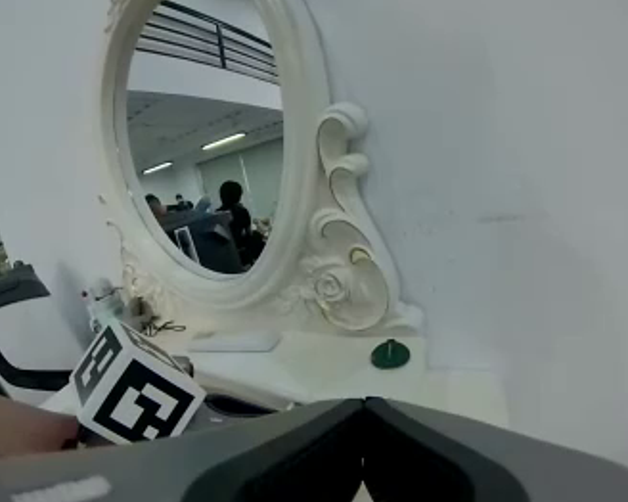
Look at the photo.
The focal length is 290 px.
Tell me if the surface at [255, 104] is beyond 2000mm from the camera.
Yes
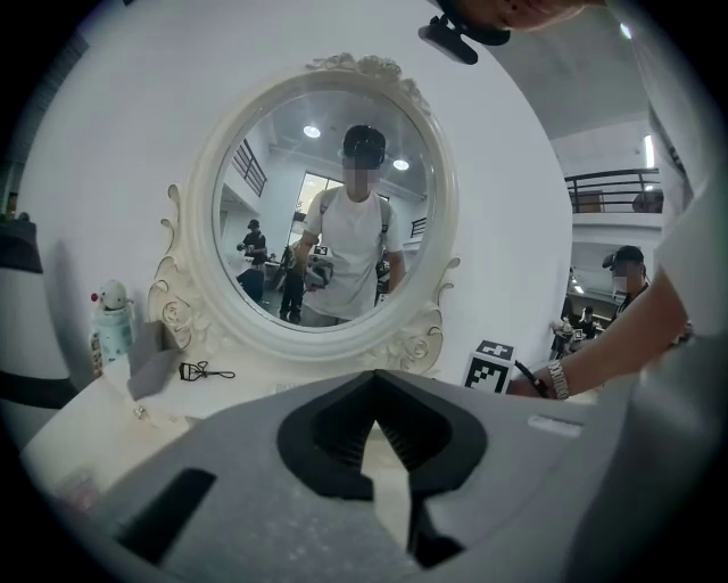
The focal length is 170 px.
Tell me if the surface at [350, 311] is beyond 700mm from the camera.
No
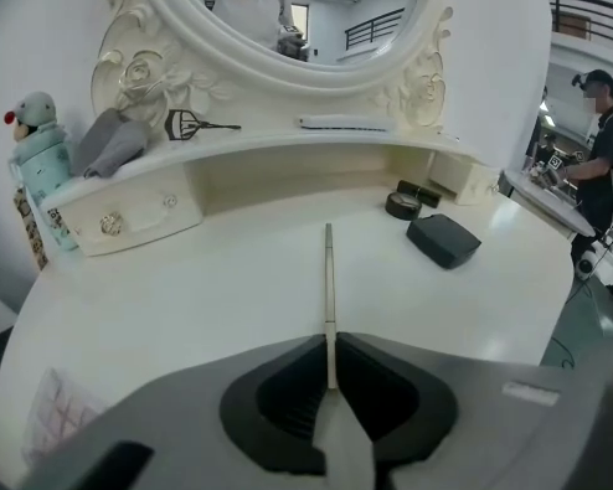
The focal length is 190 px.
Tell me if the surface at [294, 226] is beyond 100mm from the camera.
Yes
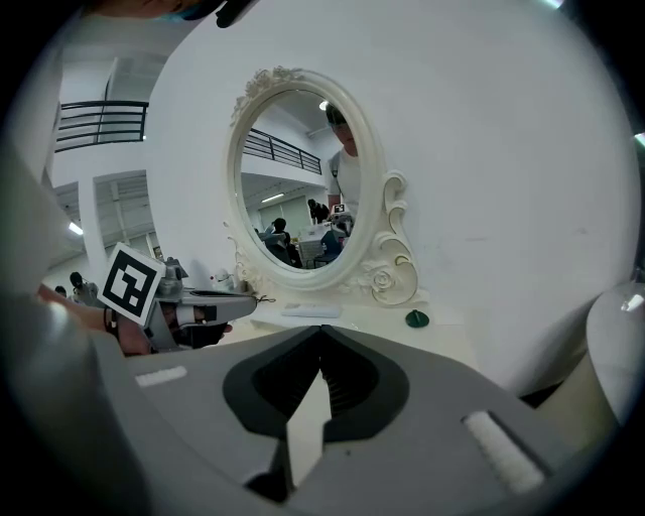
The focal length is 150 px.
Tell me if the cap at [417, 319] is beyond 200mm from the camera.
Yes
